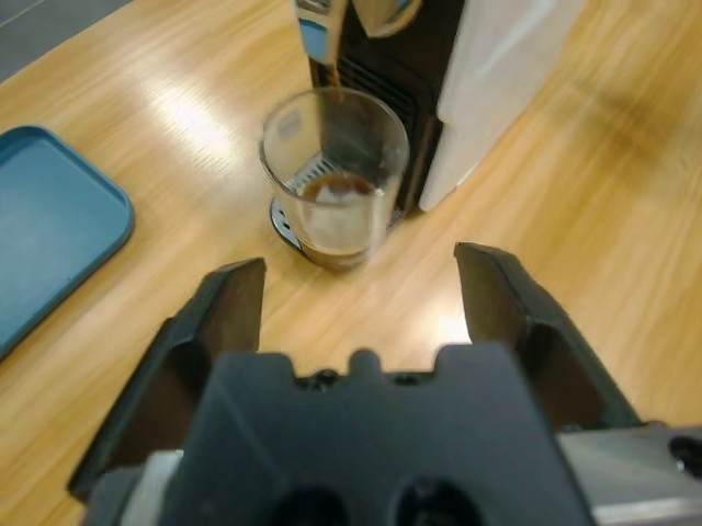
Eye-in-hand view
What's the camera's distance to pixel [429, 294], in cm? 24.7
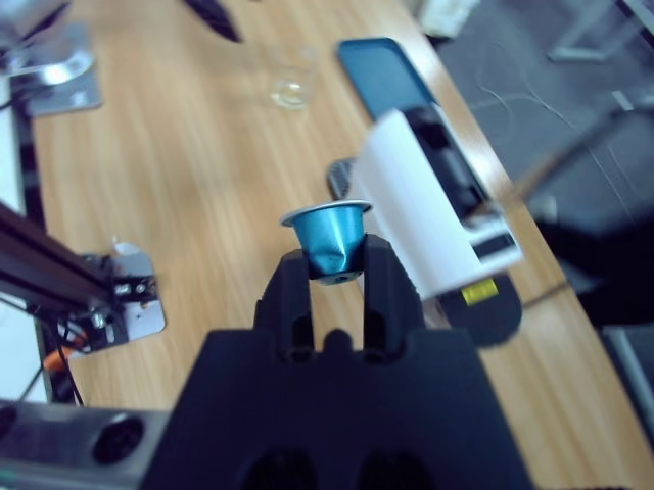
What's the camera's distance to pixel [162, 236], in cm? 42.3
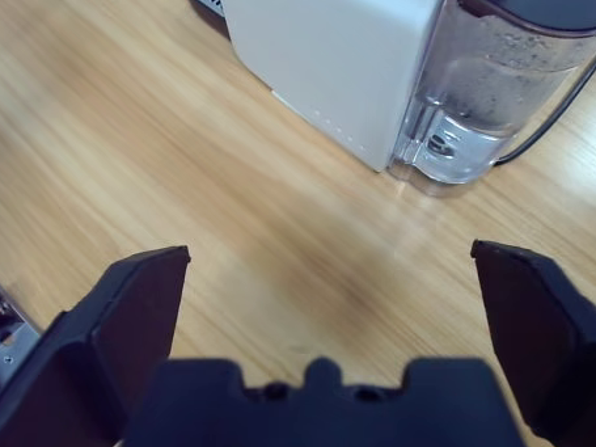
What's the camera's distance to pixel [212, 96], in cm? 36.6
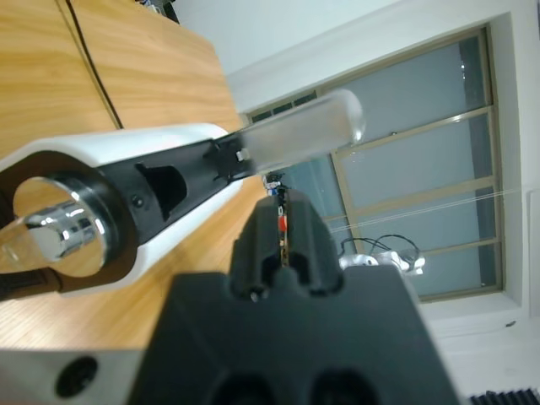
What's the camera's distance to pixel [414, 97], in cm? 216.1
